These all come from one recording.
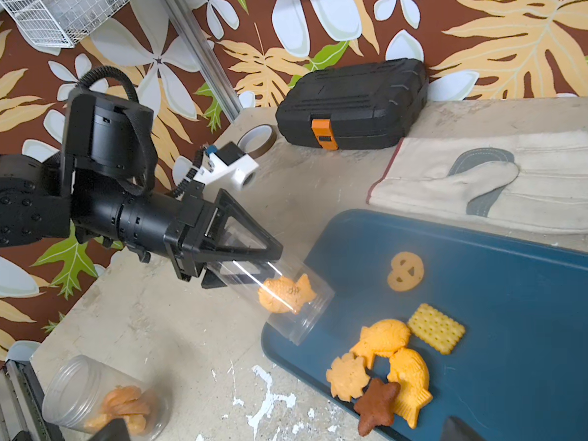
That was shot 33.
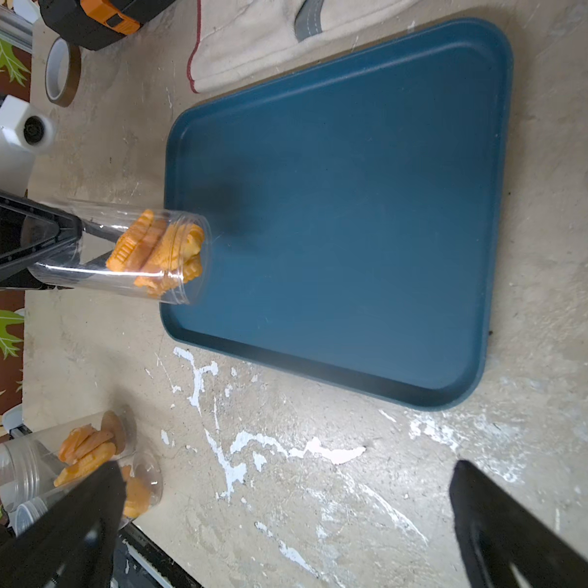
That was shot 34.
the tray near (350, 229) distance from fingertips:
18.2 cm
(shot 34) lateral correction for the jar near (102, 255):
left
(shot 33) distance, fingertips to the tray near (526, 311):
30.6 cm
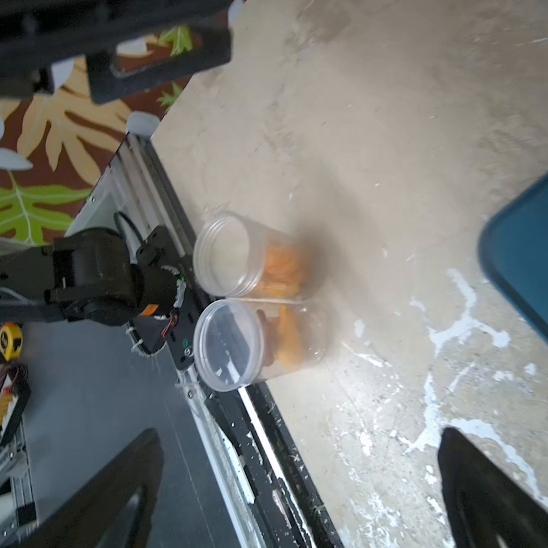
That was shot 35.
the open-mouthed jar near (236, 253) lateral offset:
left by 5.0 cm
